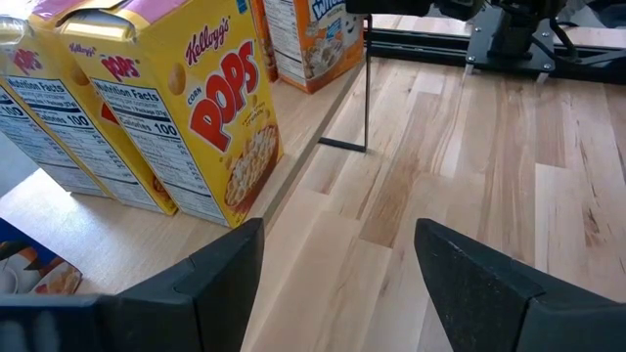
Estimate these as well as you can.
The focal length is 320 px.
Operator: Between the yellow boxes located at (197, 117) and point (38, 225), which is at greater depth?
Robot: point (38, 225)
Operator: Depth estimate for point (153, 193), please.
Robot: 18.6 cm
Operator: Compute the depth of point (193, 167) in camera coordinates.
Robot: 15.1 cm
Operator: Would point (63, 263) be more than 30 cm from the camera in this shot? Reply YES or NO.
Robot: NO
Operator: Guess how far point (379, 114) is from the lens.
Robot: 48.3 cm
